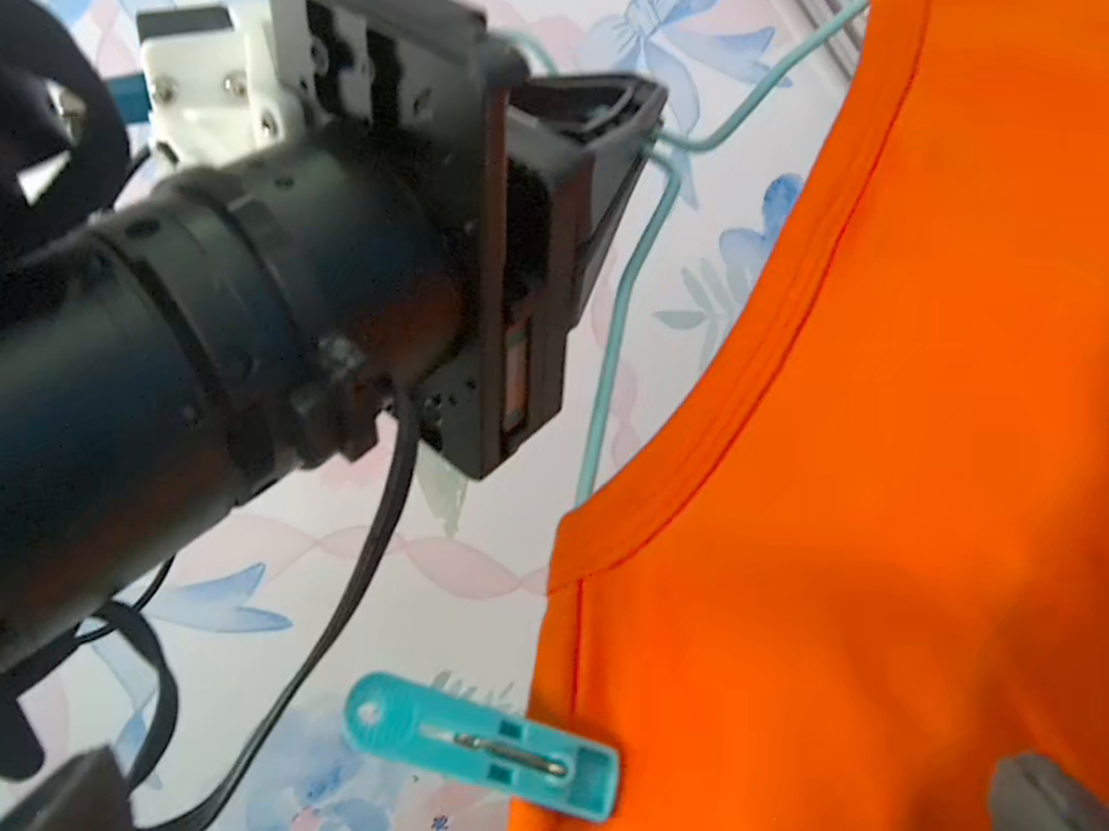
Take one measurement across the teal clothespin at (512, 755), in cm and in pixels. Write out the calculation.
Physical size ≈ 5.5 cm
Edge pixels: (346, 704), (618, 789)
Apparent size = sqrt((618 - 346)^2 + (789 - 704)^2) = 285 px
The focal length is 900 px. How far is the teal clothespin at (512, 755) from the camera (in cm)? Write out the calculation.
Distance from the camera = focal length * physical size / apparent size = 900 * 5.5 / 285 = 17.4 cm
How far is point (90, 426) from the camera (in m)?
0.14
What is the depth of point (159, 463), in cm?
14.4
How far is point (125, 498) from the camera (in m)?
0.14
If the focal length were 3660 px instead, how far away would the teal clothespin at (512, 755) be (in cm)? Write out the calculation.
Distance from the camera = focal length * physical size / apparent size = 3660 * 5.5 / 285 = 70.6 cm
